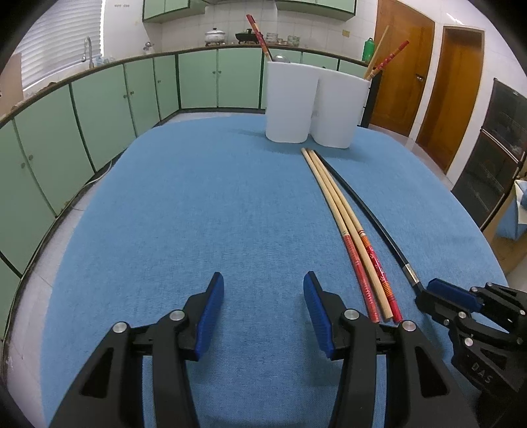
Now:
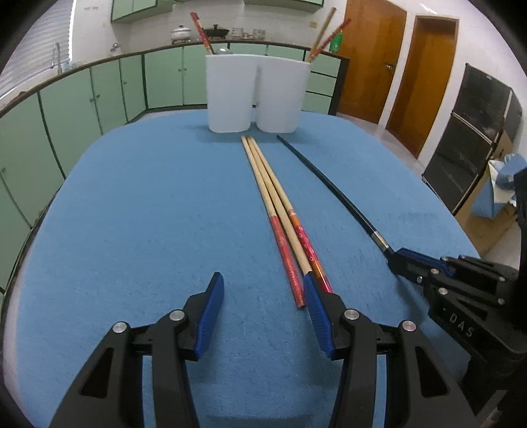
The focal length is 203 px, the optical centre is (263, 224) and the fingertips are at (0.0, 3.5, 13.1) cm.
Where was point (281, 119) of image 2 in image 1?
[338, 134]
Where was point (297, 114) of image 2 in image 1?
[352, 130]
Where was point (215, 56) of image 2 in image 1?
[276, 63]
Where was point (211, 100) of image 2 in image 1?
[270, 108]
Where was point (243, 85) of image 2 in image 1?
[305, 96]
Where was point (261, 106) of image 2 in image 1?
[319, 119]
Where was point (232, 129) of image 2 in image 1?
[290, 140]
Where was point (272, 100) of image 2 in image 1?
[330, 114]
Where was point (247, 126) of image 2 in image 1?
[305, 137]
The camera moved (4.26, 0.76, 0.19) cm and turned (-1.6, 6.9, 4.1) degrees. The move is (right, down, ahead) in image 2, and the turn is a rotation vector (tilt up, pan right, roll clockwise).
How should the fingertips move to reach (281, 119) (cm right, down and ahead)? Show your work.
In image 1: (338, 134)
Lens distortion: too large to triangulate
Depth by eye ≈ 27.8 cm
Right of the camera ≈ 2.8 cm
Down from the camera ≈ -15.9 cm
From the fingertips = (right, down, depth) − fingertips = (2.8, -15.9, 27.8) − (0.0, 3.5, 13.1) = (2.8, -19.4, 14.7) cm
Between the fingers? no
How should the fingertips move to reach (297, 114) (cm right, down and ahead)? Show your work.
In image 1: (352, 130)
Lens distortion: too large to triangulate
Depth by eye ≈ 28.1 cm
Right of the camera ≈ 5.3 cm
Down from the camera ≈ -17.2 cm
From the fingertips = (right, down, depth) − fingertips = (5.3, -17.2, 28.1) − (0.0, 3.5, 13.1) = (5.3, -20.7, 15.0) cm
Between the fingers? no
